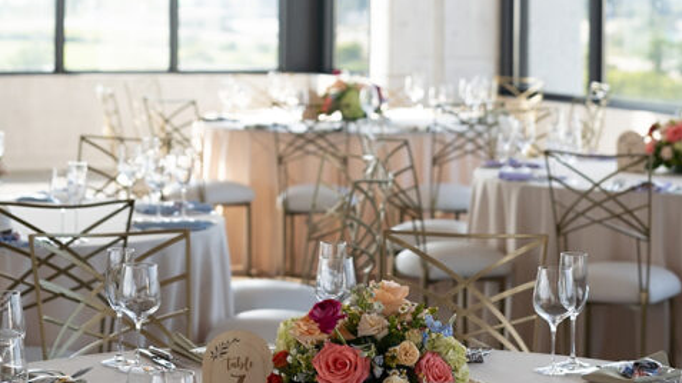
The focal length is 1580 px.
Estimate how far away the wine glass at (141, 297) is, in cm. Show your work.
Opposite edges: (133, 260), (139, 336)
Real span ≈ 17.1 cm
Span in pixels = √((139 - 133)² + (336 - 260)²) = 76 px
Distance = focal length × real span / span in pixels = 1580 × 17.1 / 76 = 355.5 cm
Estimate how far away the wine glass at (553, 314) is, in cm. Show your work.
Opposite edges: (550, 266), (554, 376)
Real span ≈ 24.7 cm
Span in pixels = √((554 - 550)² + (376 - 266)²) = 110 px
Distance = focal length × real span / span in pixels = 1580 × 24.7 / 110 = 354.8 cm
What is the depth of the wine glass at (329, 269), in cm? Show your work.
Opposite edges: (333, 242), (330, 297)
Real span ≈ 13.5 cm
Span in pixels = √((333 - 330)² + (297 - 242)²) = 55 px
Distance = focal length × real span / span in pixels = 1580 × 13.5 / 55 = 387.8 cm
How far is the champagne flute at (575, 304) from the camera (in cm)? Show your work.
Opposite edges: (570, 251), (576, 370)
Real span ≈ 26.5 cm
Span in pixels = √((576 - 570)² + (370 - 251)²) = 119 px
Distance = focal length × real span / span in pixels = 1580 × 26.5 / 119 = 351.8 cm
